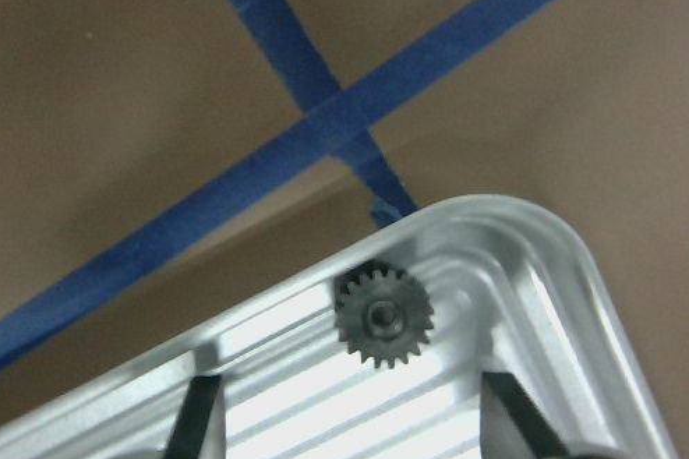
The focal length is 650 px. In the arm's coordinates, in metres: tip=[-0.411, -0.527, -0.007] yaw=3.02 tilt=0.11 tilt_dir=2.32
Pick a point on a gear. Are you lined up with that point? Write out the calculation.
Gear: pixel (385, 311)
Going straight down, the gripper lands at: (350, 406)
Error right in the image: about 0.005 m
Error up in the image: about 0.031 m
Image right, in the arm's axes = (cos(yaw), sin(yaw)) = (cos(3.02), sin(3.02)) = (-0.993, 0.121)
Image up, in the arm's axes = (-sin(yaw), cos(yaw)) = (-0.121, -0.993)
Move = error right * image right + error up * image up = 0.005 * (-0.993, 0.121) + 0.031 * (-0.121, -0.993) = (-0.009, -0.030) m
Goal = tip + move = (-0.411, -0.527) + (-0.009, -0.030) = (-0.420, -0.557) m
Length of the move = sqrt((-0.009)^2 + (-0.030)^2) = 0.031 m
Lined up (within 0.02 m)? 0.031 >= 0.02, so no
